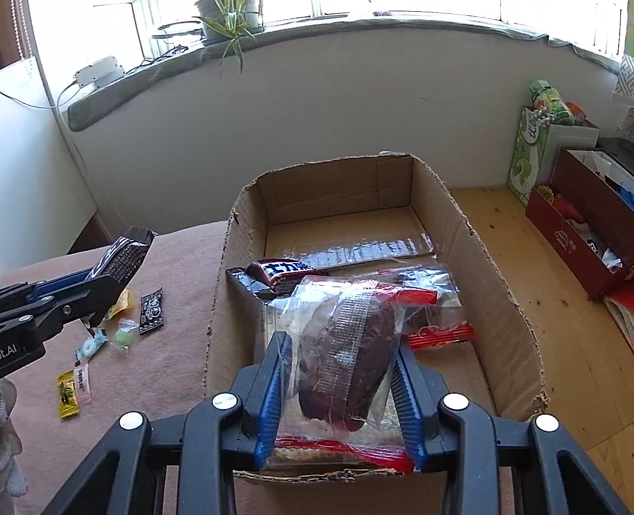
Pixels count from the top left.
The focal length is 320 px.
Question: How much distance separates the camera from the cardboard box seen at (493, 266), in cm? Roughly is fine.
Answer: 17

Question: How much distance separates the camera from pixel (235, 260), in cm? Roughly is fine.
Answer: 23

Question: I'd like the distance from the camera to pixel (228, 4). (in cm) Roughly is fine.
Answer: 38

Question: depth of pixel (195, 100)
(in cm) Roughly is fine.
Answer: 59

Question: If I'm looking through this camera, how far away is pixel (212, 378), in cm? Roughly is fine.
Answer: 15

